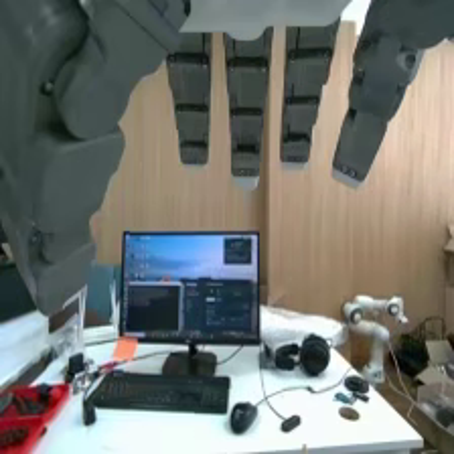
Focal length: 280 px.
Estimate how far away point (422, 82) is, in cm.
290.6
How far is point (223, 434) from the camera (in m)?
0.75
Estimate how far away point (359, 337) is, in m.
2.78
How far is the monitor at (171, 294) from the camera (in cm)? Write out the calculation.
Actual size ≈ 52.7 cm
Edge pixels: (122, 294), (258, 294)
Apparent size = 258 − 122 = 136 px
Distance from the camera = focal length × actual size / apparent size = 280 × 52.7 / 136 = 108.5 cm
